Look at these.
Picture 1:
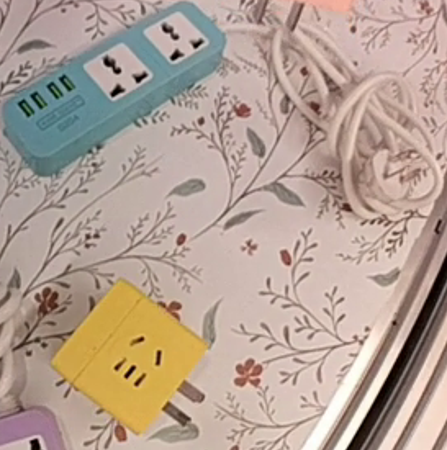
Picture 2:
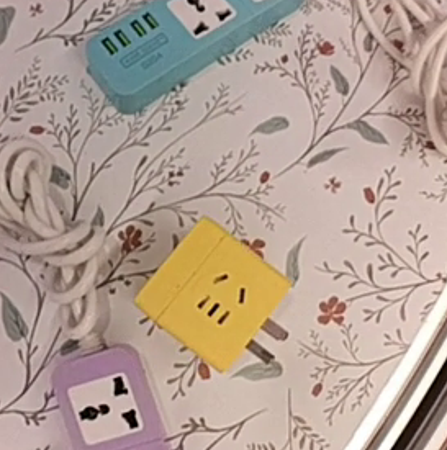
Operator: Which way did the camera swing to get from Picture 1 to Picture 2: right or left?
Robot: Left
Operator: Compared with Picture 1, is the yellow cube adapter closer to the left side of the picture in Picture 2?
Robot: No
